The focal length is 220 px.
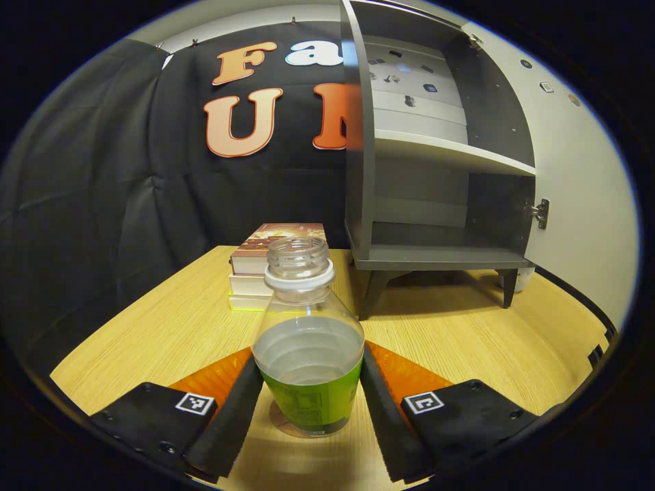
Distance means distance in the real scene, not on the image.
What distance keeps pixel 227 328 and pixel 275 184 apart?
0.573m

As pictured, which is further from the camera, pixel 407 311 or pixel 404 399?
pixel 407 311

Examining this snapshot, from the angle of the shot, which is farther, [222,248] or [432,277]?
[222,248]

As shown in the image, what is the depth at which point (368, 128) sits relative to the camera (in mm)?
237

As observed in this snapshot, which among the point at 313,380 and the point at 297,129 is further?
the point at 297,129

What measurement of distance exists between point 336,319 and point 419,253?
0.274 m

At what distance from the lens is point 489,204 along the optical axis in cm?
46.5

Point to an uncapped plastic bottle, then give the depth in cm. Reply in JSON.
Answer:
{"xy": [308, 354], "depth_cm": 10.3}

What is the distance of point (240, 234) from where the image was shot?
0.799 meters

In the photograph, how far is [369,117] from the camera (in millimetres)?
233

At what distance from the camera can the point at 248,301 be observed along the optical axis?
0.370 meters

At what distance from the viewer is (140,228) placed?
2.074 feet

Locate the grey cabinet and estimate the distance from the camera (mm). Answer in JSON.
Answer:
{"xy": [420, 185], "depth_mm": 542}

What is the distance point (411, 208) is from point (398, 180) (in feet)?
0.306

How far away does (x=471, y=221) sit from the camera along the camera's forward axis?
549 mm

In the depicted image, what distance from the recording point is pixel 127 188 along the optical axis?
55.7 cm

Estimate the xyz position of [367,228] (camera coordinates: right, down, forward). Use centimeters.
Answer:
(5.2, -2.6, 27.9)

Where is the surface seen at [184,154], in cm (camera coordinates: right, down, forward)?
(-59.7, -44.7, 70.5)

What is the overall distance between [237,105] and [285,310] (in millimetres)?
889

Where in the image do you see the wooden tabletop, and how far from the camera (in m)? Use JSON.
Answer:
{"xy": [169, 334], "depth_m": 0.274}
